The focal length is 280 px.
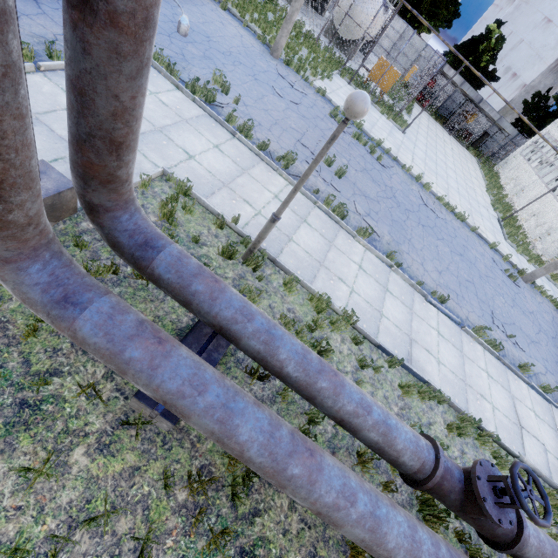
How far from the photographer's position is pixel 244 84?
10188mm

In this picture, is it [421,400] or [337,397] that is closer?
[337,397]

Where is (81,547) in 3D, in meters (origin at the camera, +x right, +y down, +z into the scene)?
(-1.91, 2.61, 2.71)

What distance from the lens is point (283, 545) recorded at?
353cm

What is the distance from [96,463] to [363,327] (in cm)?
512

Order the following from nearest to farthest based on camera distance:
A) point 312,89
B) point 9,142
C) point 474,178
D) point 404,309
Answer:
point 9,142
point 404,309
point 312,89
point 474,178

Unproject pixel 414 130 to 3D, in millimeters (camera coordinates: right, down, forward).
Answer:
(10448, -11455, 21500)

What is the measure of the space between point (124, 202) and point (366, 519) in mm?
4332

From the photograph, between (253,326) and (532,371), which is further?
(532,371)

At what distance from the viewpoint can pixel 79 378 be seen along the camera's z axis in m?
3.37

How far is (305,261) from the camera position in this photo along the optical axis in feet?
21.9

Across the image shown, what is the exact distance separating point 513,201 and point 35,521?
108ft

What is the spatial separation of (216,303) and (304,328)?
102 inches

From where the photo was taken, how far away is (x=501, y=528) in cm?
386

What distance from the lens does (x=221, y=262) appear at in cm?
537

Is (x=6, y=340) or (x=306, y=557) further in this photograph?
(x=306, y=557)

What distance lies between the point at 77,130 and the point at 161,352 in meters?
2.14

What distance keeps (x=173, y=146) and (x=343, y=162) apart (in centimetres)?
692

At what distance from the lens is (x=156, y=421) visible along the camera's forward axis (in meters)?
3.37

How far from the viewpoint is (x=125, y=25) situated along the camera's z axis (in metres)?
1.89

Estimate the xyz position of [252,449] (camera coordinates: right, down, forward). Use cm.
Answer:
(-27, 171, 279)

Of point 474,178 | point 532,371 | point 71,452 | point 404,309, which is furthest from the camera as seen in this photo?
point 474,178

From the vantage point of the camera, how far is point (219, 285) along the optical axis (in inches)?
138
